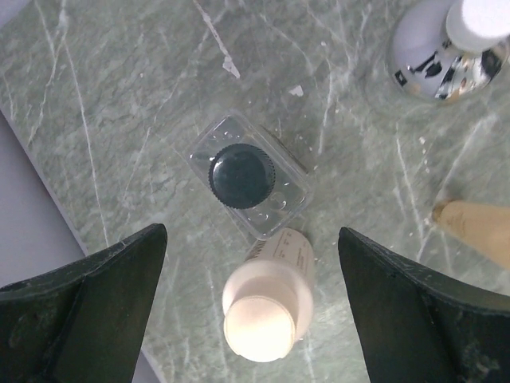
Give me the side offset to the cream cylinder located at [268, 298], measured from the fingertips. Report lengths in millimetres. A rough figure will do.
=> right: 8 millimetres
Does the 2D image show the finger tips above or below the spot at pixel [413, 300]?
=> above
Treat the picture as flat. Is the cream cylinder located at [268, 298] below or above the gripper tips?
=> below
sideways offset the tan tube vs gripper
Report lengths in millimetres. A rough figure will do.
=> right: 167 millimetres
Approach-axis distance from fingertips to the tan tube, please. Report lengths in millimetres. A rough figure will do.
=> 51 millimetres
